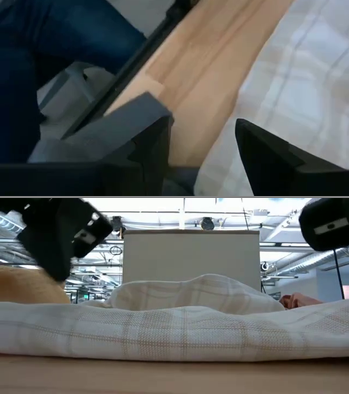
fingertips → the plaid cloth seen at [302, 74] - 13.9cm
